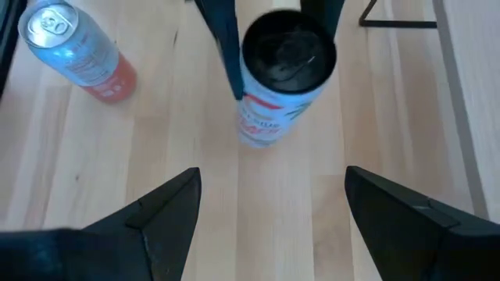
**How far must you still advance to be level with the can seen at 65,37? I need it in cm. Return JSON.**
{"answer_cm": 15.9}

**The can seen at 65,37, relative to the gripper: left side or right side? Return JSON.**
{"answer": "left"}

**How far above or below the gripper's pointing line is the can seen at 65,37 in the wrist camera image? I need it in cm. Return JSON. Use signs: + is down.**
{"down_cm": -6.3}

